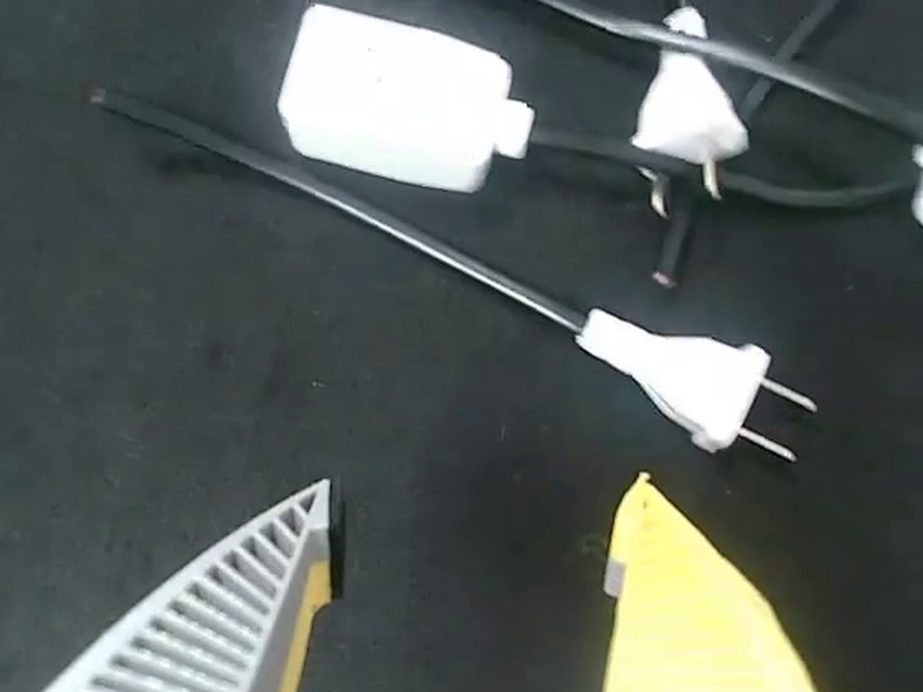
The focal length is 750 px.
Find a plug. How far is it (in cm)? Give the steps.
Location: (704, 383)
Edge pixels: (685, 427), (706, 337)
Apparent span = sqrt((706 - 685)^2 + (427 - 337)^2) = 92 px
Actual span: about 2.1 cm
Distance from the camera = focal length * actual span / apparent span = 750 * 2.1 / 92 = 17.1 cm
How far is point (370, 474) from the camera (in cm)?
17.9
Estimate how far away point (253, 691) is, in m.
0.09
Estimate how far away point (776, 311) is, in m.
0.18
